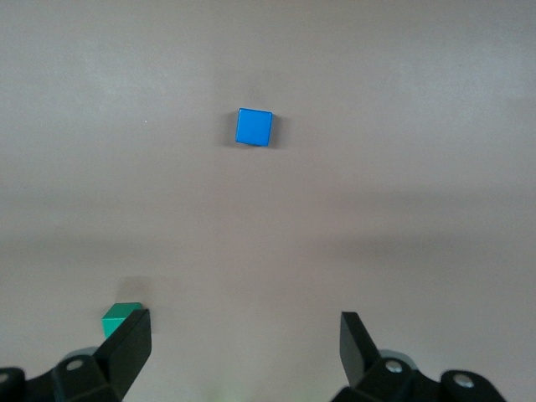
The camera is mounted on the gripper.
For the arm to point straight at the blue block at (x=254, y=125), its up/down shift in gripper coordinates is 13.6 centimeters up.
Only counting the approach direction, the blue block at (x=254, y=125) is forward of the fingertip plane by 33.2 centimeters.
